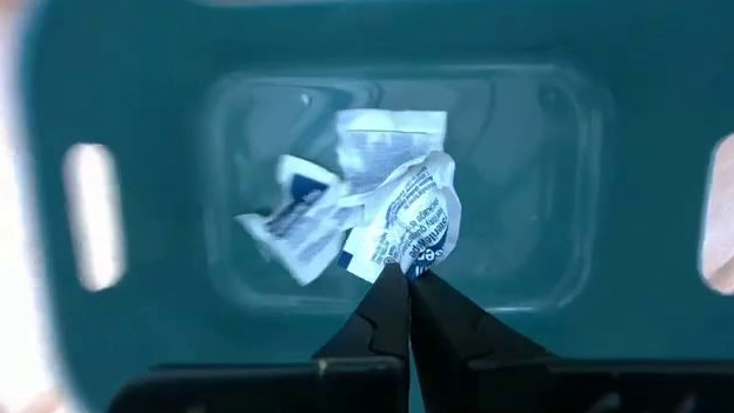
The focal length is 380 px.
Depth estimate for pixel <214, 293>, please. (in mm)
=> 180 millimetres, roughly.
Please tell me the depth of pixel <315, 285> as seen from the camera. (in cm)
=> Its depth is about 18.0 centimetres.
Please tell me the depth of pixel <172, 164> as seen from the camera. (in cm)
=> 15.9 centimetres from the camera.
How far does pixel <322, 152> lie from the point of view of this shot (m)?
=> Close to 0.167 metres.
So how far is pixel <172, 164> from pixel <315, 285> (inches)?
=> I'd say 3.2 inches.
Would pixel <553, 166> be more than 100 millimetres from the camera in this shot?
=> yes
